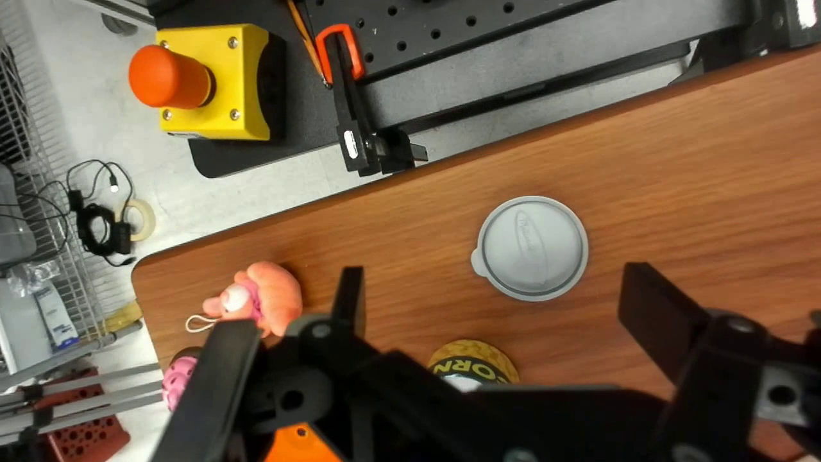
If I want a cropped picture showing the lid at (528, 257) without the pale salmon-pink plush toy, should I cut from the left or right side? Left.
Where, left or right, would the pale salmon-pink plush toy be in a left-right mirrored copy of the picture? Right.
